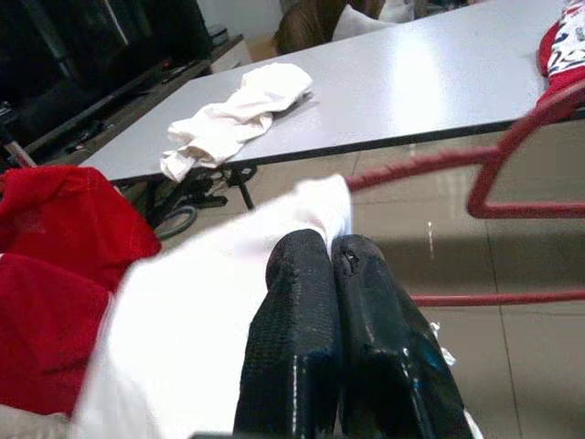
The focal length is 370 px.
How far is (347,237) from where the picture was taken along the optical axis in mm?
88

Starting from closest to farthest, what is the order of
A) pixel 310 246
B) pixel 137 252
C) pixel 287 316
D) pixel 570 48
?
pixel 287 316
pixel 310 246
pixel 570 48
pixel 137 252

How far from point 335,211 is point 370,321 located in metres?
0.047

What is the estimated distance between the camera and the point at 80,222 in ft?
2.197

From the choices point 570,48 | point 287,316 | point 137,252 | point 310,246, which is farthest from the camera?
point 137,252

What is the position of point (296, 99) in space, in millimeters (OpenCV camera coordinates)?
(-1, -241, 738)

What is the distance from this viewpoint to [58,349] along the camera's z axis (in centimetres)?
57.9

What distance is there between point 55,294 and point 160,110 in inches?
26.24

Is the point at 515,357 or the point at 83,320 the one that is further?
the point at 515,357

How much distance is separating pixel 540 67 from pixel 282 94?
43.0 cm

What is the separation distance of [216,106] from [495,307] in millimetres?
891

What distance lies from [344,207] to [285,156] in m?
0.505

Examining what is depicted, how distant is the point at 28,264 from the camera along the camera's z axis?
54.2 centimetres

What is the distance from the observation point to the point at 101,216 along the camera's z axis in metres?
0.683

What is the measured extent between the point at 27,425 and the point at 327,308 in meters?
0.659

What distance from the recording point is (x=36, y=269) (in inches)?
21.58

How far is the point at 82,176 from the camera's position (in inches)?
25.56

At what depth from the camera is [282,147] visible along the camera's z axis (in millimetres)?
619

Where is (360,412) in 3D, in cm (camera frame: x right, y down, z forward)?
(1.0, 3.2, 6.0)

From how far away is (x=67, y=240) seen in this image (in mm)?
669

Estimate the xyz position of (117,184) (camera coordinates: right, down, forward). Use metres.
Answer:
(-0.360, -0.071, 0.736)

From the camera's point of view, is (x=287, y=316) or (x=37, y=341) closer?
(x=287, y=316)

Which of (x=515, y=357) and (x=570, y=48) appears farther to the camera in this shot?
(x=515, y=357)
